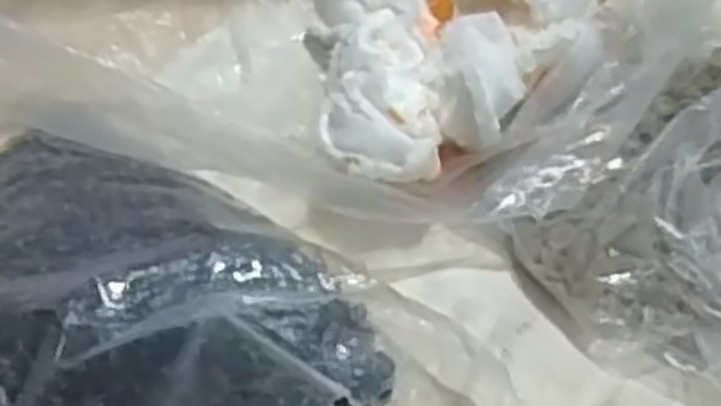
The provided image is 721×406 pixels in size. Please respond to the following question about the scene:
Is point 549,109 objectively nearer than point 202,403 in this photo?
No

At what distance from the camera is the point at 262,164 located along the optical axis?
39.4cm

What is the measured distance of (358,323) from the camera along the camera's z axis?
0.338m

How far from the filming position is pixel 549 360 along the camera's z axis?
0.382m

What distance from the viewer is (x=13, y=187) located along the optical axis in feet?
1.333

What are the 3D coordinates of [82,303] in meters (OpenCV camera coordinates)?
(-0.092, 0.033, 0.345)

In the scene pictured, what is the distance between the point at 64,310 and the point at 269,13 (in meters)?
0.212

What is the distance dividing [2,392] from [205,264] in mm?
75

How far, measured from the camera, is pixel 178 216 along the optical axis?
0.382 metres

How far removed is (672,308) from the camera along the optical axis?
374 mm

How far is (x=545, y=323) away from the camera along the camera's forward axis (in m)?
0.391

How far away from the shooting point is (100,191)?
39.9cm

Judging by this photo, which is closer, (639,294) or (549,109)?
(639,294)

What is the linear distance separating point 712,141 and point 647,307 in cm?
7.5

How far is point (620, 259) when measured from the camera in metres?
0.384

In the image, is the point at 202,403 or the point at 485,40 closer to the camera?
the point at 202,403

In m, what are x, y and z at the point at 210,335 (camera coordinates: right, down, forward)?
(-0.046, 0.041, 0.319)

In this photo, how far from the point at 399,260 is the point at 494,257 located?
0.127 feet

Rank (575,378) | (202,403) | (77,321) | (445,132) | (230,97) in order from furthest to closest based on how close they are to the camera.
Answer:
1. (230,97)
2. (445,132)
3. (575,378)
4. (77,321)
5. (202,403)

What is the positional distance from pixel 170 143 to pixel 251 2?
0.449 ft

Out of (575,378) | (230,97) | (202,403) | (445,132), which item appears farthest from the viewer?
(230,97)

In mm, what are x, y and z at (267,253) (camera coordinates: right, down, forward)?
(-33, 18, 364)

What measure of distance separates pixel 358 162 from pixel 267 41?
12.5 centimetres
